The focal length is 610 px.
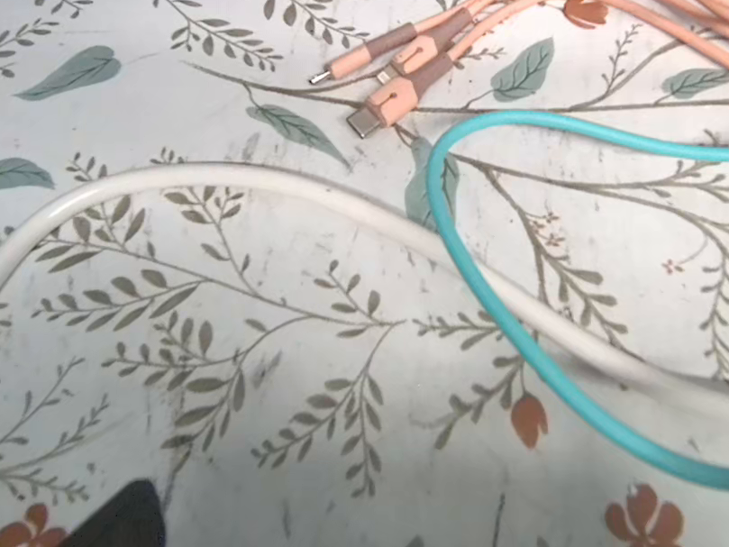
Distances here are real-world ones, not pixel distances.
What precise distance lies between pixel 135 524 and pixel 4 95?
16.8cm

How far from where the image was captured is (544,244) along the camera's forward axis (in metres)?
0.158

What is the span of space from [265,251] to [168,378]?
1.41 inches

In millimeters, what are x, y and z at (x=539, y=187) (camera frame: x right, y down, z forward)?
(50, -23, 165)

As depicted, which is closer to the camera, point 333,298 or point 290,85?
point 333,298

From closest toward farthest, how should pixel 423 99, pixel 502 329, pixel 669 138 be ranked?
pixel 502 329 < pixel 669 138 < pixel 423 99

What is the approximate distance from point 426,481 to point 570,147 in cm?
9.4

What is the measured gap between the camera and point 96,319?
17.1 cm

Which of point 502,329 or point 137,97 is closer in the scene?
point 502,329

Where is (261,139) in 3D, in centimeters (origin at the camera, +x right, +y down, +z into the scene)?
(-3.0, -3.9, 19.0)

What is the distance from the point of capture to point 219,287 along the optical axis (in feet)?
0.554

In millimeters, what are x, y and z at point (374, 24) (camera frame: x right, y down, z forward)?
(4, -82, 205)

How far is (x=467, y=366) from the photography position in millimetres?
148

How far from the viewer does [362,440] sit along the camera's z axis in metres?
0.146

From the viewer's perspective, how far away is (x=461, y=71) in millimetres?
189

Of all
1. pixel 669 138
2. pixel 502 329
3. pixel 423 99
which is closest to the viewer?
pixel 502 329

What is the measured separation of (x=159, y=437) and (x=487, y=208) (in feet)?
0.309

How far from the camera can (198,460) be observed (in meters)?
0.151

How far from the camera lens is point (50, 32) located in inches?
8.90

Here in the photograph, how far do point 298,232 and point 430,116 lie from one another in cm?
5.2

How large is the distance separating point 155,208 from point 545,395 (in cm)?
11.7

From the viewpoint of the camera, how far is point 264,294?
0.166 meters

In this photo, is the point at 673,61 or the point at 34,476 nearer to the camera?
the point at 34,476
